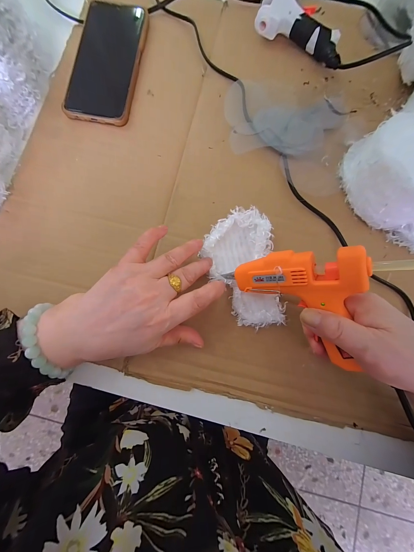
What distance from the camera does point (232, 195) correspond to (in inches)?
10.44

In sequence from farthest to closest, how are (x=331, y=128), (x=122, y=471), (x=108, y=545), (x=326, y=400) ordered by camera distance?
(x=331, y=128) > (x=326, y=400) > (x=122, y=471) > (x=108, y=545)

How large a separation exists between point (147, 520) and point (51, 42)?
544mm

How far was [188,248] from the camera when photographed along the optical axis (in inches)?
8.55

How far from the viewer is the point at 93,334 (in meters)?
0.186

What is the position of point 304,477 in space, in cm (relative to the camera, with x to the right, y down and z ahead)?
(42.9, 88.1, 94.3)

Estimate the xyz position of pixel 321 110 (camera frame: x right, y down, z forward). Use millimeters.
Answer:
(149, -215, 278)

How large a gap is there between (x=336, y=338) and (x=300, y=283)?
0.051m

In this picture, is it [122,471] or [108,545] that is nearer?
[108,545]

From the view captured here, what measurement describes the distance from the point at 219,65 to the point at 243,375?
0.397m

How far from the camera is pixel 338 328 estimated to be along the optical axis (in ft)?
0.548

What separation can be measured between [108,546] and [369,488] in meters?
1.348

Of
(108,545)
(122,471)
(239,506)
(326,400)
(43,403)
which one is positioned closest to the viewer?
(108,545)

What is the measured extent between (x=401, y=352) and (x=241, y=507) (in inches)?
7.76

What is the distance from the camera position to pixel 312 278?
179 millimetres

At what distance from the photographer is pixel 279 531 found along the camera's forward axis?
0.586ft

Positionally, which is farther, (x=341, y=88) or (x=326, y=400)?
(x=341, y=88)

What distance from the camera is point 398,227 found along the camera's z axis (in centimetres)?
25.0

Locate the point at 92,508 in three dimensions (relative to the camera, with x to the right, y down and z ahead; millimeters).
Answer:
(-81, 165, 156)

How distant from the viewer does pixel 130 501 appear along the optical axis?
0.513 ft

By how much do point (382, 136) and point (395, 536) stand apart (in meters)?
1.536

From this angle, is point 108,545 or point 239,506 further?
point 239,506

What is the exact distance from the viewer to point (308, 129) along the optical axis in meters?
0.270
